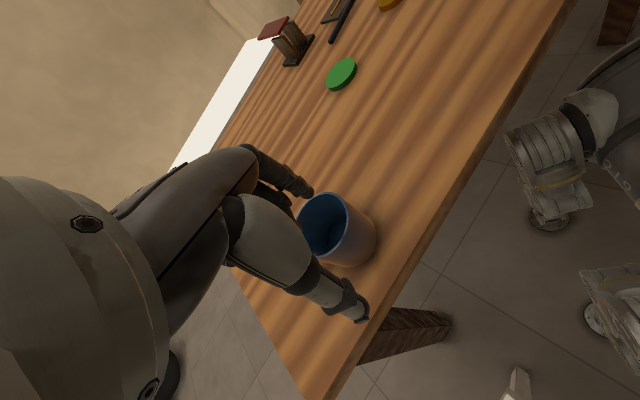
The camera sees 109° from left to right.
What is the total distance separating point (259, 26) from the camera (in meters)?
3.27

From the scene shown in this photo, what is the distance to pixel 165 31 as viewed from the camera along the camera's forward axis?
3.27 meters

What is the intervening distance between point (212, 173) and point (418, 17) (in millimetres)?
531

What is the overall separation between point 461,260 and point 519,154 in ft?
1.84

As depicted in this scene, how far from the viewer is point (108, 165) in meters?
3.43

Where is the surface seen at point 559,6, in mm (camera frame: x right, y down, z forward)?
(293, -237, 284)

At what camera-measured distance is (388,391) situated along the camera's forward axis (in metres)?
0.87

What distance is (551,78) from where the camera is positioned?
92.0 cm

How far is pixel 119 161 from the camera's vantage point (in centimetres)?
349.0

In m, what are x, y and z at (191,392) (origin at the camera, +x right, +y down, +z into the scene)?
(-0.853, 1.278, 1.540)

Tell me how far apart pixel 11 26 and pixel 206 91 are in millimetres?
1977

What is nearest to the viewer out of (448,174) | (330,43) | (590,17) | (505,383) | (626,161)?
(448,174)

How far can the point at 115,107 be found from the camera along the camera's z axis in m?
3.25

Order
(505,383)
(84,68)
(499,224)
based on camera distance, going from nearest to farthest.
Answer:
1. (505,383)
2. (499,224)
3. (84,68)

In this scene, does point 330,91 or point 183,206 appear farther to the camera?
point 330,91

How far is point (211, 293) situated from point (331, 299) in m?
2.04

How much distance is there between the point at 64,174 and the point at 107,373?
4715mm

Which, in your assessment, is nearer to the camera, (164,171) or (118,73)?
(118,73)

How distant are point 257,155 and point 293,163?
1.293 feet

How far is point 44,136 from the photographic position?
9.689 ft

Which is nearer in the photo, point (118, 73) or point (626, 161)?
point (626, 161)

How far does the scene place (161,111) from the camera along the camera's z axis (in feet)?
11.72

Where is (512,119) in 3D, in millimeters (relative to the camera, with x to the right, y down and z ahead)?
(790, -330, 952)
